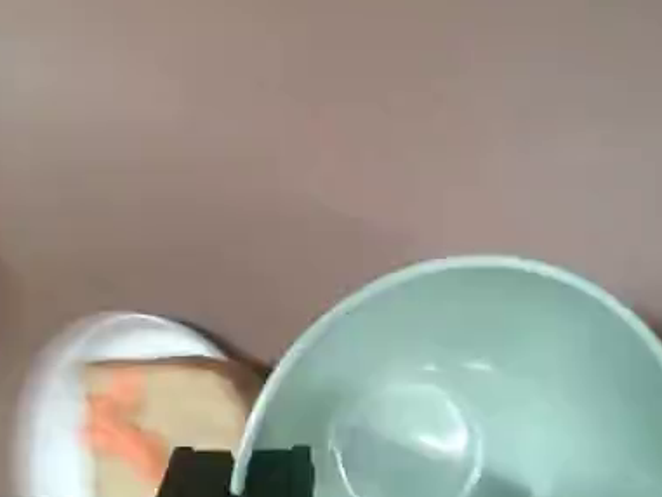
depth reading for the pale-green bowl near column 473, row 377: 18.1 cm
depth reading for pixel column 430, row 159: 29.9 cm
depth reading for pixel column 105, row 249: 39.4 cm
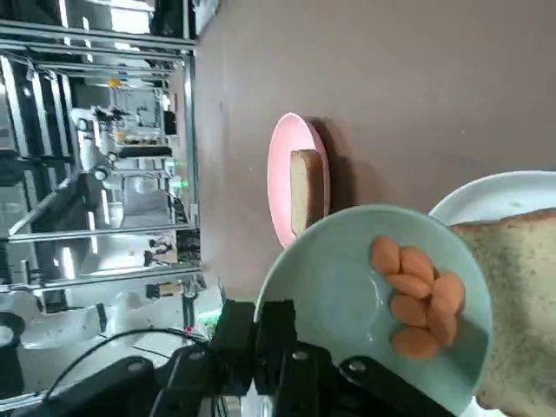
depth reading for the white plate near column 486, row 186: 20.1 cm
depth reading for the pink plate near column 282, row 178: 54.7 cm
depth reading for the bowl near column 373, row 304: 18.4 cm
